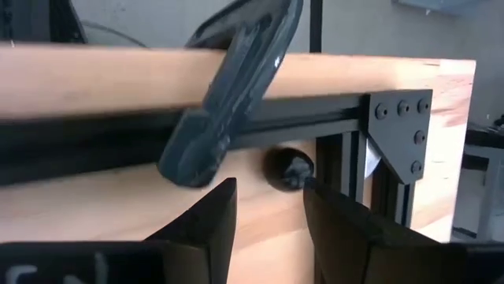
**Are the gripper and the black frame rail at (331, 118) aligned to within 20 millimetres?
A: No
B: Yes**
A

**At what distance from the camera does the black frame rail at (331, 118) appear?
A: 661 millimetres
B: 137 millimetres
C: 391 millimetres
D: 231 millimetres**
B

